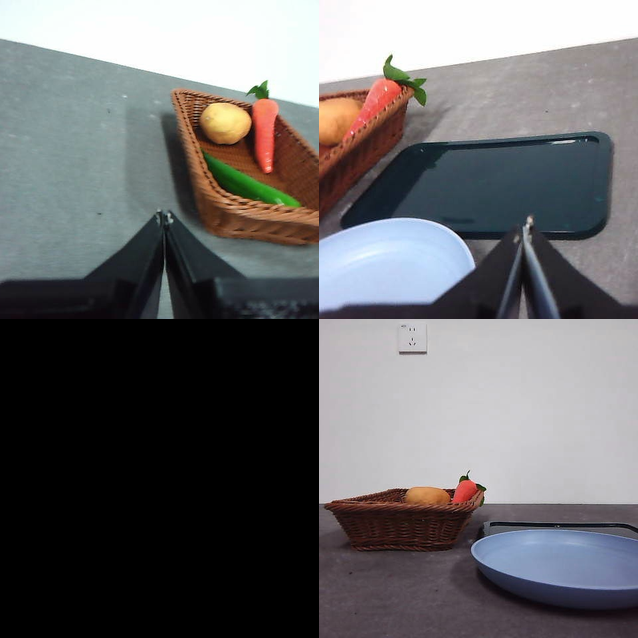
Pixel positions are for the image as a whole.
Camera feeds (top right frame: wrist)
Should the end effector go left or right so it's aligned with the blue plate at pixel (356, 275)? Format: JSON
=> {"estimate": "left"}
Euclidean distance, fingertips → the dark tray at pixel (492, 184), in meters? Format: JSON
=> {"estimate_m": 0.251}
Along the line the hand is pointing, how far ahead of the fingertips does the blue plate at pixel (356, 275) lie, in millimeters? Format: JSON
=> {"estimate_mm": 152}
